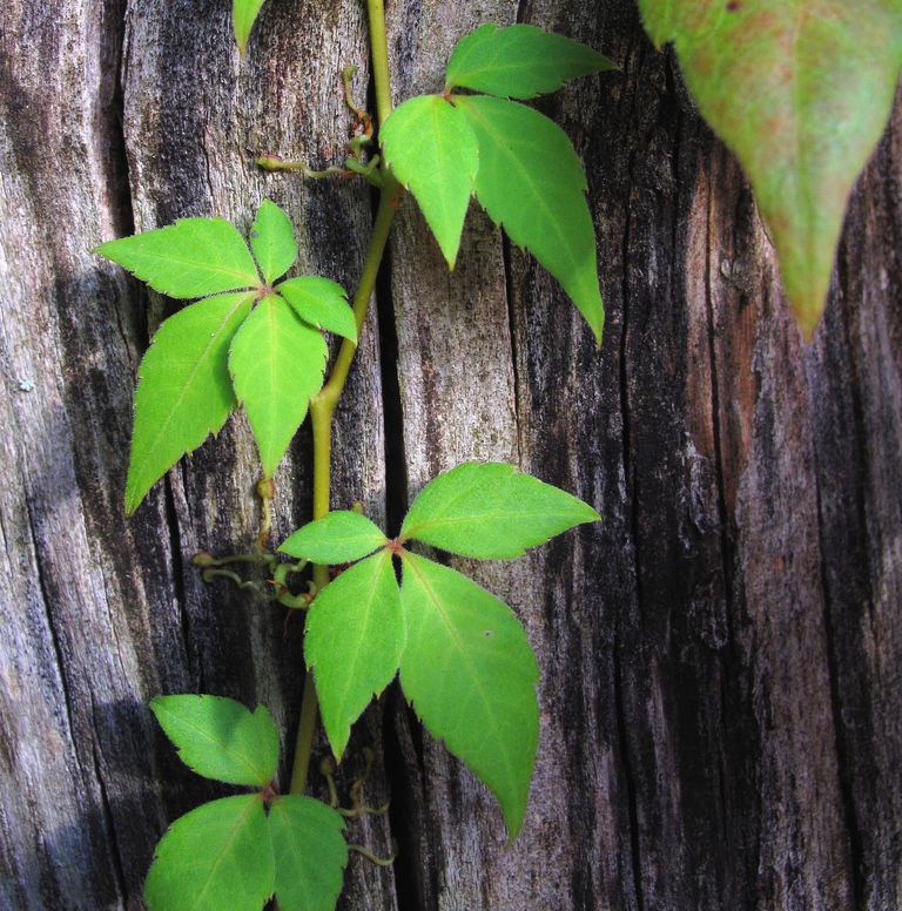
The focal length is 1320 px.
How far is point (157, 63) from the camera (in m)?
0.302
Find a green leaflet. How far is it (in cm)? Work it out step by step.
Location: (471, 680)
Opposite edges: (422, 558), (520, 825)
Size in pixels = √((520 − 422)² + (825 − 558)²) = 284 px
Actual size ≈ 6.0 cm
Depth = focal length × actual size ÷ size in pixels = 1320 × 6.0 ÷ 284 = 27.9 cm
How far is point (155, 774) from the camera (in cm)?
32.2
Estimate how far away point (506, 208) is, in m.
0.278
